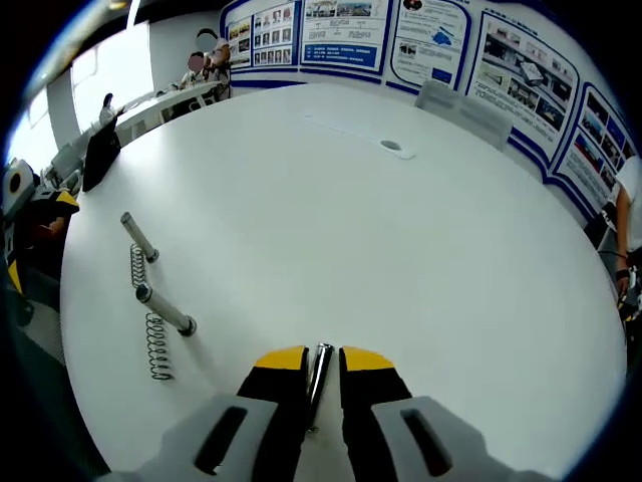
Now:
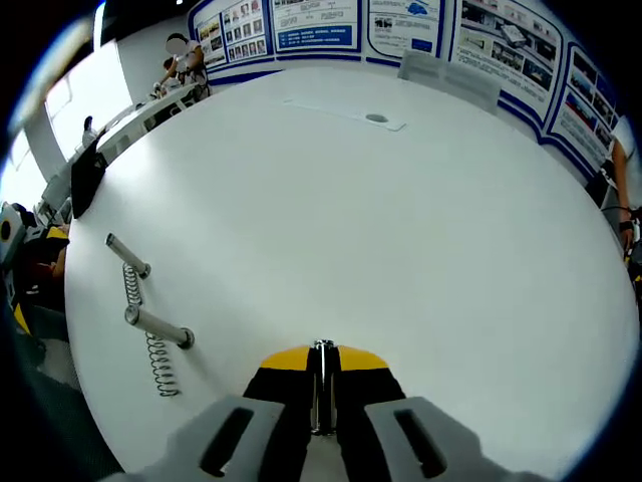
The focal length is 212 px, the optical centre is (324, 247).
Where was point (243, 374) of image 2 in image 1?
[239, 370]
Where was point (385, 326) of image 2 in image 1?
[379, 337]
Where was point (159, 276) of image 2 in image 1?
[166, 263]
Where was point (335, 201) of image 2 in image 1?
[344, 218]
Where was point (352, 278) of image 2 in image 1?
[353, 290]
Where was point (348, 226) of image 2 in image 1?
[354, 243]
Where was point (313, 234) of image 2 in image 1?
[321, 246]
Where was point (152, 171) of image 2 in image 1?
[168, 161]
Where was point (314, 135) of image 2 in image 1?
[330, 153]
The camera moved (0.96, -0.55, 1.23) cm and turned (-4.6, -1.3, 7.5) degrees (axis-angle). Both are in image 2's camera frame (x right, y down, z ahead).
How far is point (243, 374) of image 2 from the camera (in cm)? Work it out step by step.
Match in image 1: (239, 370)
Lens distortion: too large to triangulate
Depth by eye ≈ 11.2 cm
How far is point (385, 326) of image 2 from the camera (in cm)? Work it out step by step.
Match in image 1: (379, 337)
Lens distortion: too large to triangulate
Depth by eye ≈ 12.8 cm
